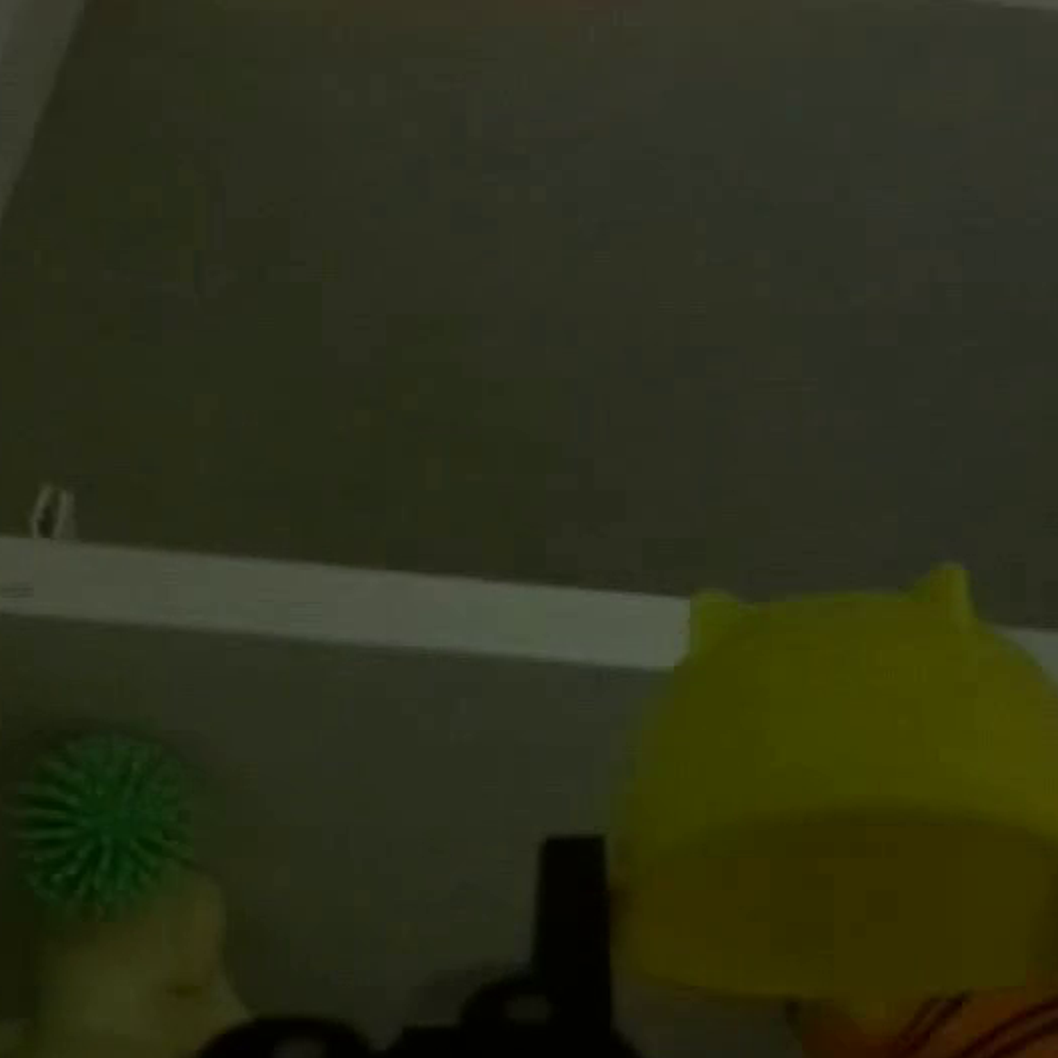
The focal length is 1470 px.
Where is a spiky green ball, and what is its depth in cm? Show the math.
Pixel: (103, 797)
Edge pixels: (103, 735), (103, 917)
Apparent span = 917 - 735 = 182 px
Real span ≈ 3.7 cm
Distance = focal length · real span / apparent span = 1470 · 3.7 / 182 = 29.9 cm
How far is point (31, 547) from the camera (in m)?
0.290
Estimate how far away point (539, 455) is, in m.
0.622
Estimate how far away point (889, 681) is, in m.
0.153
